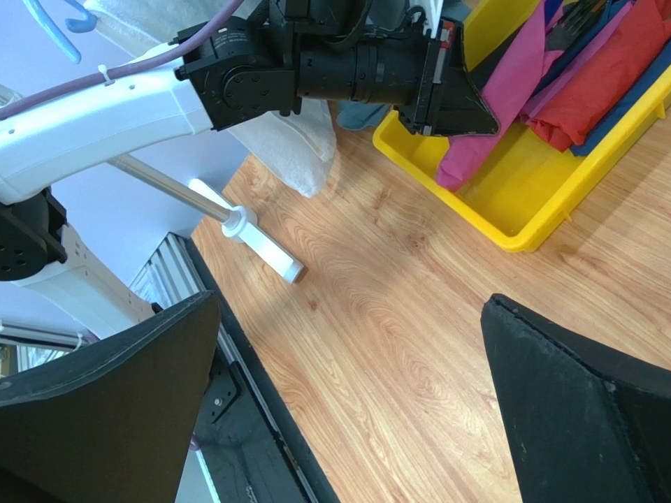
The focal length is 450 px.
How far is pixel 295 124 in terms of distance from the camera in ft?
1.818

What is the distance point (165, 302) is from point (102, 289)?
0.371 meters

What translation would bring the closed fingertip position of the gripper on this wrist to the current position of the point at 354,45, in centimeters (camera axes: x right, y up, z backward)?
(1.1, 18.1, -20.8)

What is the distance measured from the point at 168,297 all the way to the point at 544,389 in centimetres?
82.6

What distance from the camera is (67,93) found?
349 mm

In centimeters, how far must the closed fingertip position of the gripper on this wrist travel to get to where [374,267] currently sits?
42.6

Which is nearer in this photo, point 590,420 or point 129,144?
point 590,420

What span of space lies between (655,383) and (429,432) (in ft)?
1.401

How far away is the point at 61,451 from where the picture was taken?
73mm

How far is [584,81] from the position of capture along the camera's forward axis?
1.402 feet

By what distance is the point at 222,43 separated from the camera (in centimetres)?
34.4

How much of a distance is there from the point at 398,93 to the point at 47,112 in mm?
277

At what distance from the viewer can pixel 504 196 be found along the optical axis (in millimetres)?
490

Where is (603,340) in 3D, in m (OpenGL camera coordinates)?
(0.238, -0.079, -0.390)

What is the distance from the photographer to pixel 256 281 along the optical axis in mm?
706

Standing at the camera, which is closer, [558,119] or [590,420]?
[590,420]

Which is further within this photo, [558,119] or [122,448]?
[558,119]

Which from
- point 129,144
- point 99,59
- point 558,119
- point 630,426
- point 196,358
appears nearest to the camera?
point 630,426

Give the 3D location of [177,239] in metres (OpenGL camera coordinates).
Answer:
(-0.312, 0.024, -0.902)

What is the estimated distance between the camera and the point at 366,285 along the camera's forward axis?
0.572 m

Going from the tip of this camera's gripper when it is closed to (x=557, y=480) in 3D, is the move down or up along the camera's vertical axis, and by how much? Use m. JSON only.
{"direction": "down", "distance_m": 0.032}

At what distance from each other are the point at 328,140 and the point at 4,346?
4.184 feet

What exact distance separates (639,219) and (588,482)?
403 millimetres

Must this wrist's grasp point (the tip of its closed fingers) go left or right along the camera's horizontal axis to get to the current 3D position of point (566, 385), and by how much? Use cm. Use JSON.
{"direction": "right", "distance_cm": 4.2}

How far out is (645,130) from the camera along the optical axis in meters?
0.419

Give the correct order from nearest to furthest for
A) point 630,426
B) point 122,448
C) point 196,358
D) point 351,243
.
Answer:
point 630,426, point 122,448, point 196,358, point 351,243

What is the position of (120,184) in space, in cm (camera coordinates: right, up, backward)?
(-38.7, 12.0, -82.1)
